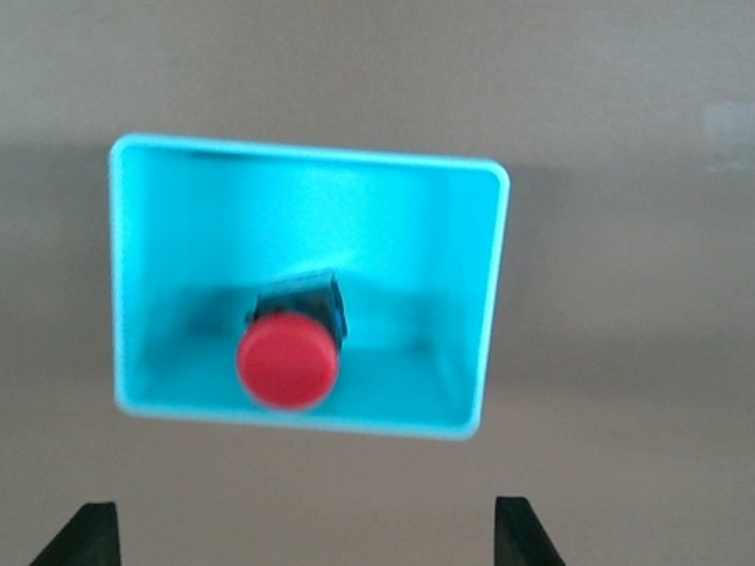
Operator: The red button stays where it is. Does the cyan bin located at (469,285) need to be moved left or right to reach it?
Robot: left
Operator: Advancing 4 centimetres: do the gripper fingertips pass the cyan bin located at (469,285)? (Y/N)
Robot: N
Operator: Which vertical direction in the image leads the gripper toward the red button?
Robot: up
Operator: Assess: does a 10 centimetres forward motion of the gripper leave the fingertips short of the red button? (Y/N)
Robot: N
